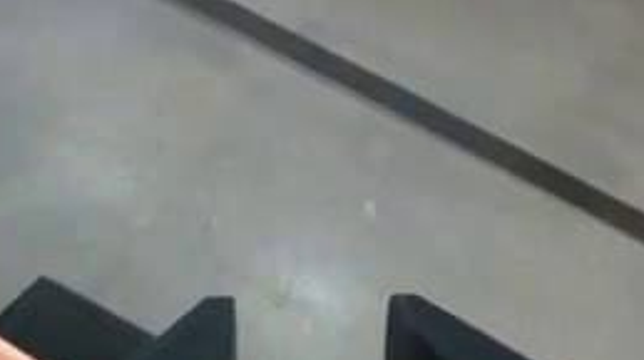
Q: Is pixel (627, 65) in excess of 1 m from the lens?
A: yes
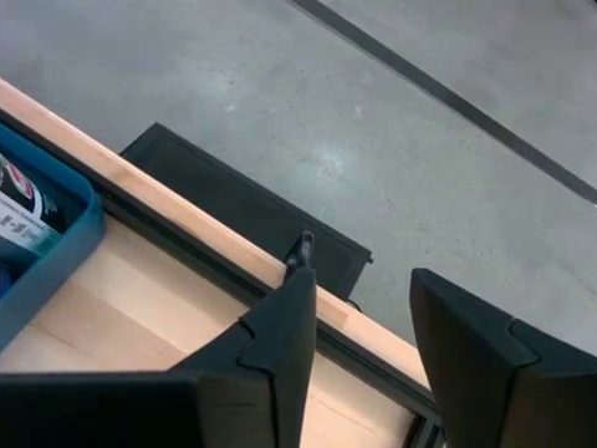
Q: Is pixel (316, 422) in excess of 0.7 m from the lens?
A: no
